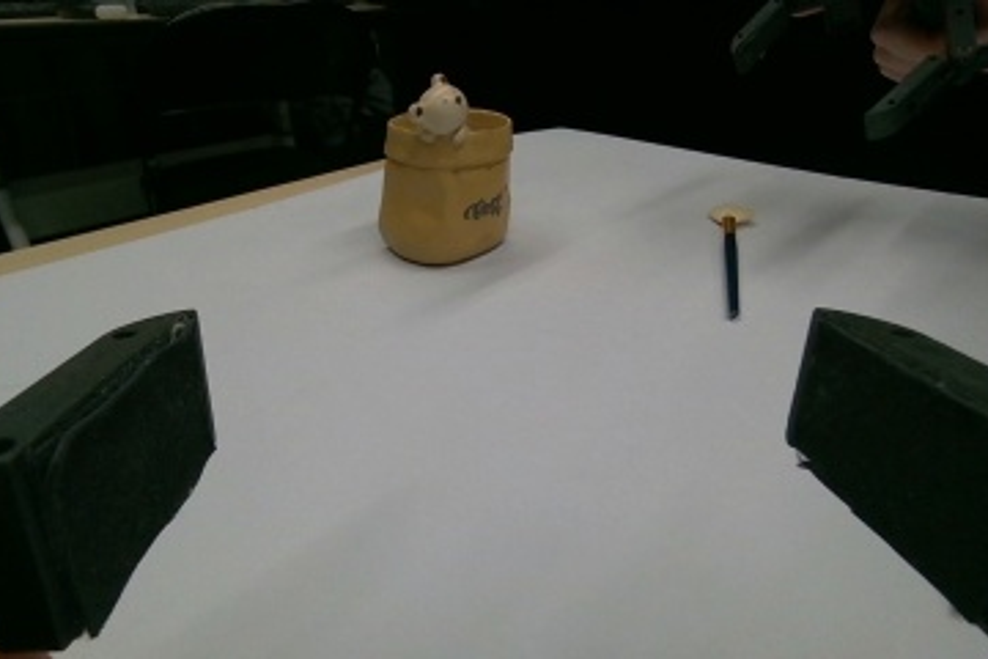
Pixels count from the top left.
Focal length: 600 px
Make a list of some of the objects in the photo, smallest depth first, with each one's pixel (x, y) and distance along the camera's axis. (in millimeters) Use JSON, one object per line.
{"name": "white plush toy", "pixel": [443, 111], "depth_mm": 310}
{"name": "dark blue stick", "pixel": [728, 223], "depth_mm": 421}
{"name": "black chair", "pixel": [234, 100], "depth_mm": 1076}

